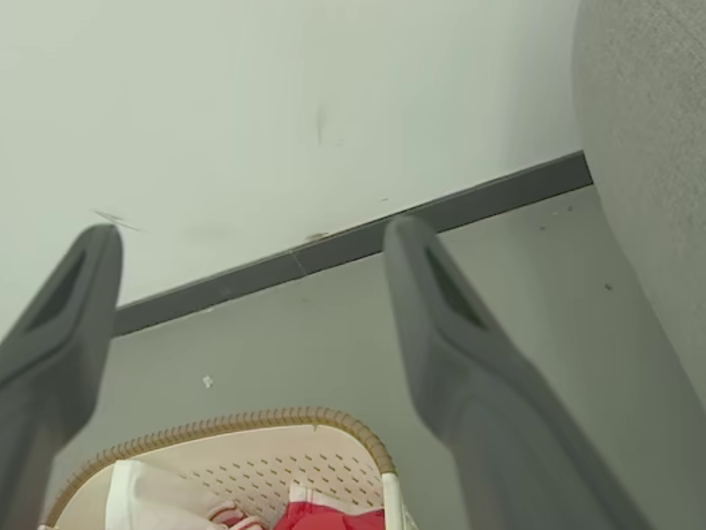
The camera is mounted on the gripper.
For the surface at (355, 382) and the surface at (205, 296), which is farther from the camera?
The surface at (205, 296).

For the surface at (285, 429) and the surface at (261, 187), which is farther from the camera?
The surface at (261, 187).

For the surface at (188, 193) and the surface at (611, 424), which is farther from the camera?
The surface at (188, 193).

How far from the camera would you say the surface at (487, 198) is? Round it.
Around 71 cm.

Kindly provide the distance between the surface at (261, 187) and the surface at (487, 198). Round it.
Around 23 cm.

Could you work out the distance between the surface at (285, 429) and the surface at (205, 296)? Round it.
Around 34 cm.

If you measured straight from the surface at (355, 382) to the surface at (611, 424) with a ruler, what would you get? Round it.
Around 22 cm.

